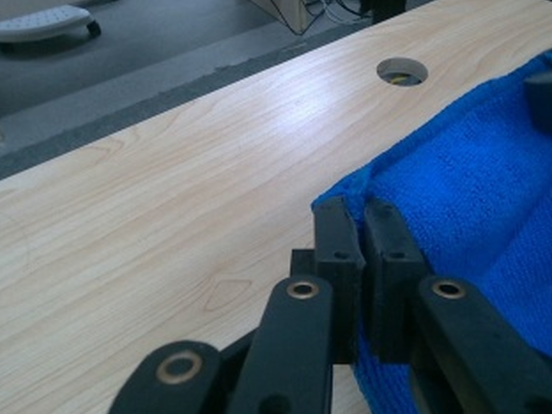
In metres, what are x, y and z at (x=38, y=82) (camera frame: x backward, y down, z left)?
(-1.453, -0.446, 0.843)

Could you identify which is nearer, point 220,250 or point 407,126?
point 220,250

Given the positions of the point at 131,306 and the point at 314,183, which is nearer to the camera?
the point at 131,306

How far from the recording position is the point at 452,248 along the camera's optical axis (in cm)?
11.5

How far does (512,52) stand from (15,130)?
1.408 m

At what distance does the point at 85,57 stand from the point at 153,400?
5.741ft

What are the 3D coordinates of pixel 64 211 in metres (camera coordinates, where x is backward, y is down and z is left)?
(-0.283, 0.003, 0.147)

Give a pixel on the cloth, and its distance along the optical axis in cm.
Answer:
(542, 227), 13.6 cm

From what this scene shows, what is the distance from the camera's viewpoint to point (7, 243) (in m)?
0.270

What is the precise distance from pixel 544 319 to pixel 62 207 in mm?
296

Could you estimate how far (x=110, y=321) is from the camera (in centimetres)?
22.8

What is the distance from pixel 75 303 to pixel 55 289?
1.8 cm

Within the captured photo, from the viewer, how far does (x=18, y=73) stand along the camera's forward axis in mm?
1500

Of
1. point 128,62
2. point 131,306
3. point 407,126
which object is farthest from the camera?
point 128,62

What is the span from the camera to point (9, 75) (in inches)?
58.75

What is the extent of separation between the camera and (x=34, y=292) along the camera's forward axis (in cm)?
24.4

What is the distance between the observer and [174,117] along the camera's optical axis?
0.340 m

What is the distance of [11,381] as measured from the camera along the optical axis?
0.212m
